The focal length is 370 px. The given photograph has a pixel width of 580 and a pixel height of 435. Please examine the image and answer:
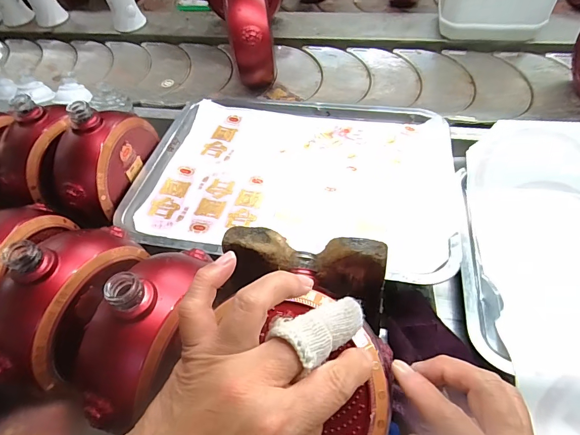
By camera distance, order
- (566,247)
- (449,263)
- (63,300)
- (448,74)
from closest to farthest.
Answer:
1. (63,300)
2. (449,263)
3. (566,247)
4. (448,74)

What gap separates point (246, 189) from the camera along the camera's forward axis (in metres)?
0.433

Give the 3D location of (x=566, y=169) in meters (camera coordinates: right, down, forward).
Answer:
(0.339, -0.059, 0.456)

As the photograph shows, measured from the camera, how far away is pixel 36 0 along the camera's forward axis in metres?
0.723

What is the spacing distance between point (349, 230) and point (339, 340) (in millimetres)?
185

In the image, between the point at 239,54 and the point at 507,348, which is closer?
the point at 507,348

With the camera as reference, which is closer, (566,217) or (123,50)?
(566,217)

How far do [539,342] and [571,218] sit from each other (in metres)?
0.181

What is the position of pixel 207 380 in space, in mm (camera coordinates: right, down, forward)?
(-40, 79, 180)

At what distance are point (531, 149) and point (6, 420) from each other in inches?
25.60

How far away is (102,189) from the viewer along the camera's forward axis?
38.3 cm

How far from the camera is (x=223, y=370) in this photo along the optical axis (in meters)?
0.179

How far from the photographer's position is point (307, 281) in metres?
0.217

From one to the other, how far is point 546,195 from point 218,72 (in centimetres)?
52.3

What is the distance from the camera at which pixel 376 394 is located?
22.4cm

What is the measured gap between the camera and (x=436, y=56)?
0.604 metres

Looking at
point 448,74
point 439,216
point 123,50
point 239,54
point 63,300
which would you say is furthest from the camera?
point 123,50

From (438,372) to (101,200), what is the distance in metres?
0.343

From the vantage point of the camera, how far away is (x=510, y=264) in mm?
403

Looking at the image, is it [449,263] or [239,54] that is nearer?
[449,263]

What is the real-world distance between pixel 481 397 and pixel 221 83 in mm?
569

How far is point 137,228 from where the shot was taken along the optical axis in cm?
39.2

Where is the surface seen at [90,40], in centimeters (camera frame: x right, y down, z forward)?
(-39.7, -35.1, 74.1)
